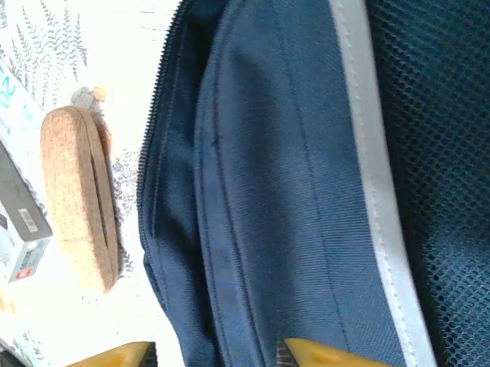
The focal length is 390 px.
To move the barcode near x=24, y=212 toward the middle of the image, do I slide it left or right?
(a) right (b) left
a

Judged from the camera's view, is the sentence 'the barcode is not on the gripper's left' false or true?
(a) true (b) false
b

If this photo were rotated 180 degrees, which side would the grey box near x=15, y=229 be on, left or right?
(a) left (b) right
b

